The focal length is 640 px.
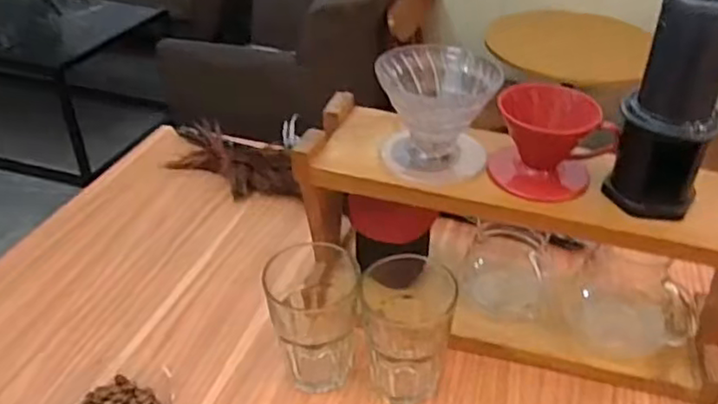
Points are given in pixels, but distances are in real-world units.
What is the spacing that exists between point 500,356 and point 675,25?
1.216 feet

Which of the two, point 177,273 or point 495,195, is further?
point 177,273

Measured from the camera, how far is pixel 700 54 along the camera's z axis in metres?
0.465

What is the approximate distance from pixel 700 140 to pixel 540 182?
147 millimetres

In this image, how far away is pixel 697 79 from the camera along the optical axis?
47.9cm

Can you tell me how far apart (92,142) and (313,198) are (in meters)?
2.002

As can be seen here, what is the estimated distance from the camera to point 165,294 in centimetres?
75.3

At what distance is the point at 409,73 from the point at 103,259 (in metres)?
0.439

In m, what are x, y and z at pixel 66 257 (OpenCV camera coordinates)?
(-0.339, 0.064, 0.805)

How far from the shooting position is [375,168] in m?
0.602

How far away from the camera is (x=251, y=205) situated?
2.827 ft

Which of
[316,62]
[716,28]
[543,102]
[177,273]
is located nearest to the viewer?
[716,28]

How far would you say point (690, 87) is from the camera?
48.3 centimetres

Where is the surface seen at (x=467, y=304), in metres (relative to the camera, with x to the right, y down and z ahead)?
(0.117, 0.109, 0.683)

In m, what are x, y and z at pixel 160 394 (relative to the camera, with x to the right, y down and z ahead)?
(-0.182, 0.179, 0.637)

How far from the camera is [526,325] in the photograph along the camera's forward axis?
0.668 metres

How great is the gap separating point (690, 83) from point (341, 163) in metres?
0.308

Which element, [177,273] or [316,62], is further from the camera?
[316,62]

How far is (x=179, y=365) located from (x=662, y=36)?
53.6cm

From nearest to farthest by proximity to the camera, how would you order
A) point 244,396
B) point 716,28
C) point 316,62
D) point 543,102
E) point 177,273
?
point 716,28 < point 543,102 < point 244,396 < point 177,273 < point 316,62

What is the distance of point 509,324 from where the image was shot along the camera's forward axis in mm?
670

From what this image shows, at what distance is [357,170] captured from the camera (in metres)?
0.596

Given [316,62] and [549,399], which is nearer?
[549,399]
